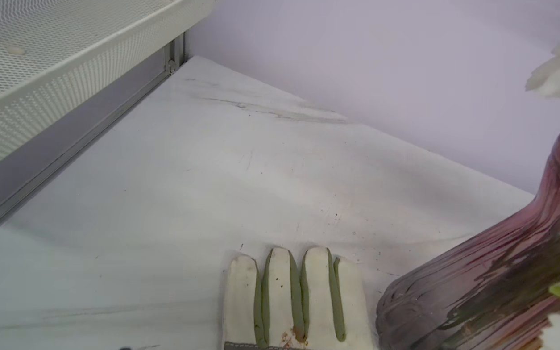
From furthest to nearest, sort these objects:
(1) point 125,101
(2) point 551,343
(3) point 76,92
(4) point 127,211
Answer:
(1) point 125,101 > (4) point 127,211 > (3) point 76,92 > (2) point 551,343

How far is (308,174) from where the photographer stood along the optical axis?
42.1 centimetres

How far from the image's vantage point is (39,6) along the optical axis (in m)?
0.28

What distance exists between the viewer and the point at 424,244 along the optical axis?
0.39 metres

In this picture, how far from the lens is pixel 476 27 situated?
421 millimetres

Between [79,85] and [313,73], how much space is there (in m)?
0.40

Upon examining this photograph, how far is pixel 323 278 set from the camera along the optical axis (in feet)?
1.03

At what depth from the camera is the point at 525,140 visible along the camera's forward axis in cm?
48.2

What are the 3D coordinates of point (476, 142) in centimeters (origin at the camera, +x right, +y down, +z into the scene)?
(33.6, -5.1, 50.7)

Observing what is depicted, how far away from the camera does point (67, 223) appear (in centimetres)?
29.4

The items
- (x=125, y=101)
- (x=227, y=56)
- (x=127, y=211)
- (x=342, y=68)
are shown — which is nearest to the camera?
(x=127, y=211)

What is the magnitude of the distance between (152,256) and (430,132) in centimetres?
47.0

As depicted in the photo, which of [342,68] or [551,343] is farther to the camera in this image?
[342,68]

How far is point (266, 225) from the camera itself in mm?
348

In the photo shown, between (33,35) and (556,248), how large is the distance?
38.8 centimetres

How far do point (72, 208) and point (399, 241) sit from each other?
1.218 ft

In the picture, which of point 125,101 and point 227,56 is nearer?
point 125,101

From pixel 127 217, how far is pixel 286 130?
25.4cm

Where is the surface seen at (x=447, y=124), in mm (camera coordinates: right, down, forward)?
(283, -79, 504)

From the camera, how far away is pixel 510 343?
195 mm

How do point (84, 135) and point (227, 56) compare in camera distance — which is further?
point (227, 56)

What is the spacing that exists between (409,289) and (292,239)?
0.13 m

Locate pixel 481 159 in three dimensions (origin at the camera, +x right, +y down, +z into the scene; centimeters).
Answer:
(35.5, -2.4, 52.0)
